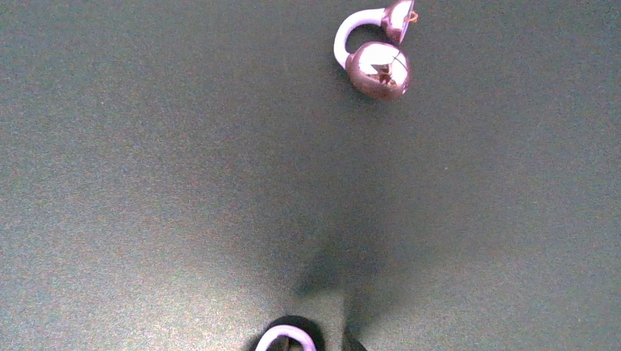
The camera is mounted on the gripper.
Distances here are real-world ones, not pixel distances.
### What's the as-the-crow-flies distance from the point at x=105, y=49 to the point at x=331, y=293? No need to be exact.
Best guess: 109 mm.

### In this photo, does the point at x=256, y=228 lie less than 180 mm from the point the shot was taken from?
Yes

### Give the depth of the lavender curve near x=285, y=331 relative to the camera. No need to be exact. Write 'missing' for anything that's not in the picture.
The depth is 105 mm.

